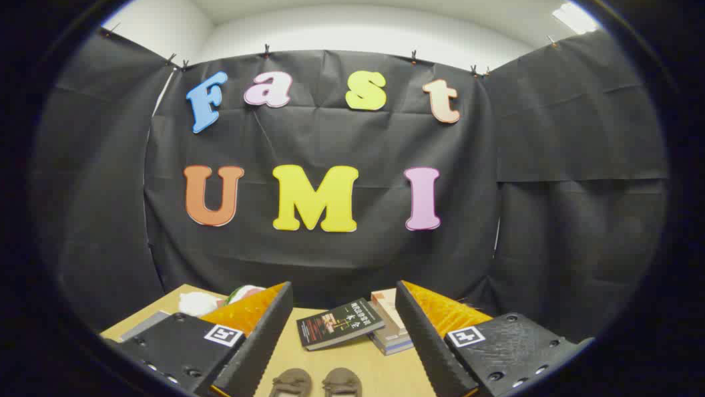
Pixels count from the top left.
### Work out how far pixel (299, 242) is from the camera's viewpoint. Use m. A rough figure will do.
0.86

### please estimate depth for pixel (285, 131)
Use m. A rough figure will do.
0.88

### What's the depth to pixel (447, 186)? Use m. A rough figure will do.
0.95

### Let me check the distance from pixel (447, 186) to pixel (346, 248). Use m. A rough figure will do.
0.56

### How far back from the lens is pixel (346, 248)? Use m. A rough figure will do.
0.88

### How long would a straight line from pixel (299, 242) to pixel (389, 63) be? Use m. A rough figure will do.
1.17

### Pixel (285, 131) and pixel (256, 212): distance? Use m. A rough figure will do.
0.43

